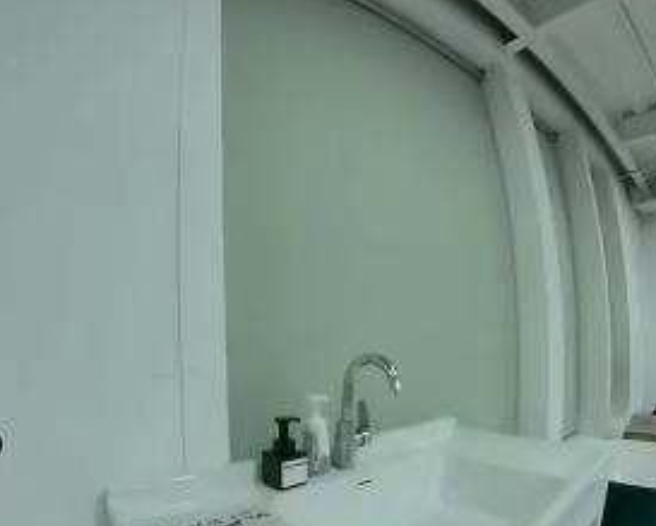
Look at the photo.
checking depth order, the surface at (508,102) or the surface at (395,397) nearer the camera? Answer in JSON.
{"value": "surface at (395,397)"}
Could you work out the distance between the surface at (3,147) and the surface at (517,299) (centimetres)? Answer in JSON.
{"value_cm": 208.4}
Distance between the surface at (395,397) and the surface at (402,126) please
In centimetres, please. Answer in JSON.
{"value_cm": 106.2}
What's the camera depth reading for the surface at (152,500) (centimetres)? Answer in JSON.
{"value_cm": 48.3}
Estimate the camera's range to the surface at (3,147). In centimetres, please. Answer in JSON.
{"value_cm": 53.2}
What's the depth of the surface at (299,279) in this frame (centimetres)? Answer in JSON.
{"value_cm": 102.0}
